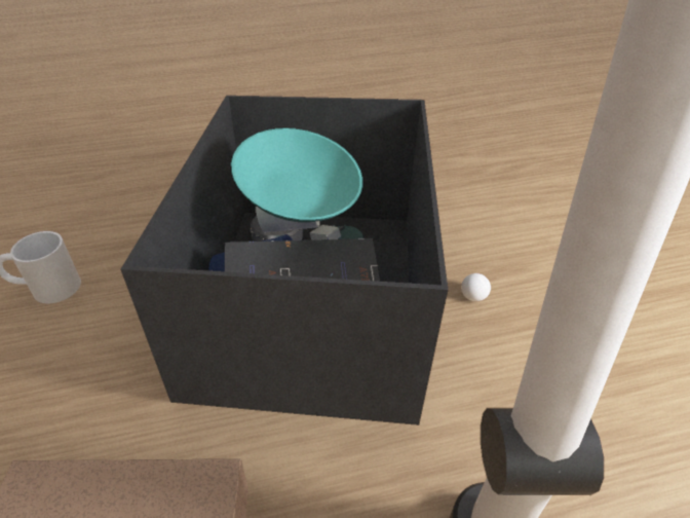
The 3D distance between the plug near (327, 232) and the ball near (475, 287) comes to 9.1 in.
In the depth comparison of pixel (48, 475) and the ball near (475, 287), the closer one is pixel (48, 475).
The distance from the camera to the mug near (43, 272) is 26.7 in.
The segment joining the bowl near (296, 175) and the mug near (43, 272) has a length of 15.2 in.
